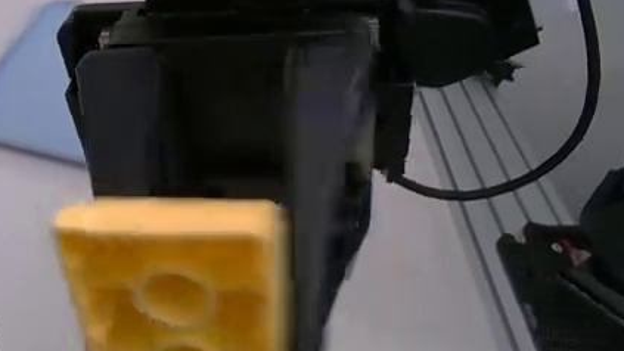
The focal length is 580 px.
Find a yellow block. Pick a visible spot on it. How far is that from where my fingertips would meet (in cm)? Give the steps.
Where the fingertips would meet: pixel (266, 306), depth ~ 9.5 cm
Yellow block: pixel (177, 282), depth ~ 8.8 cm
Ahead = object depth - fingertip depth = 8.8 - 9.5 = -0.7 cm
Right of the fingertips ~ -1.4 cm
Down from the fingertips ~ -0.6 cm
Total distance = sqrt(ahead**2 + right**2 + down**2) = sqrt((-0.7)**2 + (-1.4)**2 + (-0.6)**2) = 1.7 cm
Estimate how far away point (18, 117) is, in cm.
52.6
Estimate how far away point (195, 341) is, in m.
0.09
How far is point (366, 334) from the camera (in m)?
0.46
